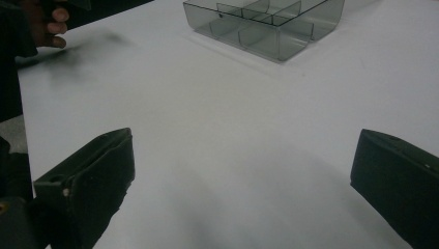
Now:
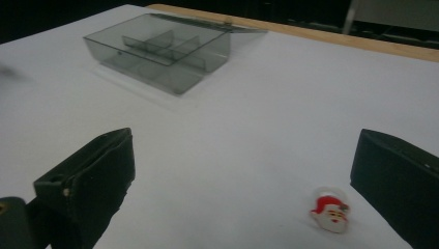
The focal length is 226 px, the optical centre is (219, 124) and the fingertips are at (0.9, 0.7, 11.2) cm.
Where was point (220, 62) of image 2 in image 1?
[327, 30]
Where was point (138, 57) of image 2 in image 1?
[241, 19]
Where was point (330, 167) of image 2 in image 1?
out of view
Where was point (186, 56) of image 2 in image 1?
[290, 20]
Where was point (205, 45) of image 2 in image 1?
[308, 11]
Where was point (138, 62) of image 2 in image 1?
[238, 26]
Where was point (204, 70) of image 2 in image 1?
[310, 36]
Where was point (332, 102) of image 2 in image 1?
out of view
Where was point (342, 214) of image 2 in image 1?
out of view
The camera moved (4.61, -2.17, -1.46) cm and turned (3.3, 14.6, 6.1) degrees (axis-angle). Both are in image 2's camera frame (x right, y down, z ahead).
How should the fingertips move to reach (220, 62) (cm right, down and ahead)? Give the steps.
Same point in image 1: (327, 30)
Lens distortion: small
Corrected for the turn = (327, 30) rotated by (-3.3, -14.6, -6.1) degrees = (253, 44)
Shift in x = 253 - 220 = 33 px
Pixels from centre = 253 - 219 = 34 px
Depth = (focal length · move right - pixels from centre · move ahead) / shift = (226 · 4.61 - 34 · (-1.46)) / 33 = (1041.86 - (-49.64)) / 33 = 1091.5 / 33 = 33.1 cm
Right of the camera = (x - centre x) · depth / focal length = (220 - 219) · 33.1 / 226 = 0.1 cm
Down from the camera = (y - centre y) · depth / focal length = (62 - 124) · 33.1 / 226 = -9.1 cm
Offset = (right, down, depth) - fingertips = (0.1, -9.1, 33.1) - (0.9, 0.7, 11.2) = (-0.8, -9.8, 21.9) cm
Between the fingers? no
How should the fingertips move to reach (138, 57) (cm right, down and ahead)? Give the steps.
Same point in image 1: (241, 19)
Lens distortion: small
Corrected for the turn = (241, 19) rotated by (-3.3, -14.6, -6.1) degrees = (173, 34)
Shift in x = 173 - 138 = 35 px
Pixels from centre = 173 - 219 = -46 px
Depth = (focal length · move right - pixels from centre · move ahead) / shift = (226 · 4.61 - (-46) · (-1.46)) / 35 = (1041.86 - 67.16) / 35 = 974.7 / 35 = 27.8 cm
Right of the camera = (x - centre x) · depth / focal length = (138 - 219) · 27.8 / 226 = -10.0 cm
Down from the camera = (y - centre y) · depth / focal length = (57 - 124) · 27.8 / 226 = -8.2 cm
Offset = (right, down, depth) - fingertips = (-10.0, -8.2, 27.8) - (0.9, 0.7, 11.2) = (-10.9, -8.9, 16.6) cm
Between the fingers? no
